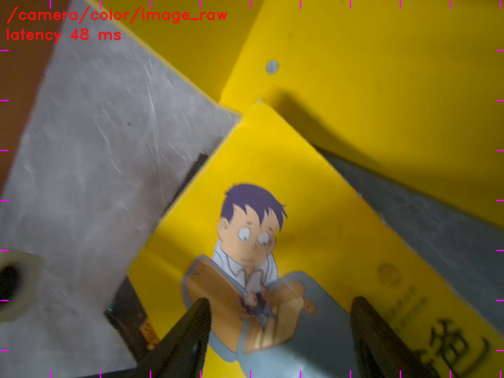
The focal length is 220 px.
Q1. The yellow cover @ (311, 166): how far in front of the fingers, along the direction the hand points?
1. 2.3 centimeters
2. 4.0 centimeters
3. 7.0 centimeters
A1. 2

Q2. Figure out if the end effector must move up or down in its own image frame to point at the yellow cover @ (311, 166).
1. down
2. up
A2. 2

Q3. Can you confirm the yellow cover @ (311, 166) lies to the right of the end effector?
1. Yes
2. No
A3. 1

